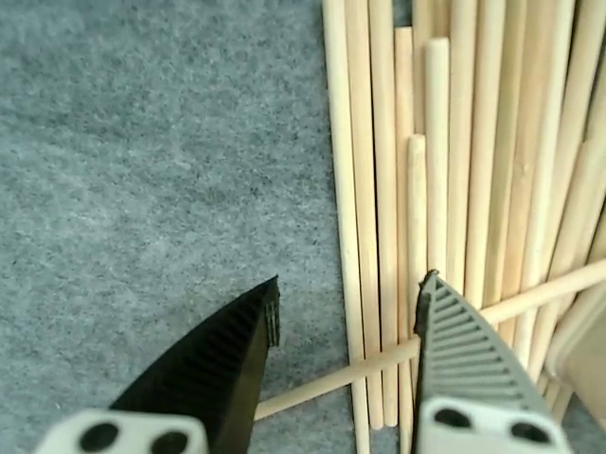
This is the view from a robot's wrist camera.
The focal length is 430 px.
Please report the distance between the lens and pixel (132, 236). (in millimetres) 139 mm
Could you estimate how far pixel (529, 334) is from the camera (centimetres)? 14.2 cm
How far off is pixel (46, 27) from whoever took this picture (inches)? 4.4 in
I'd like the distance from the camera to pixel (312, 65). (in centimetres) 11.4 cm
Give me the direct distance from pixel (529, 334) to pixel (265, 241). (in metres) 0.092 m
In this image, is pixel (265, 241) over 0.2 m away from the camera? no
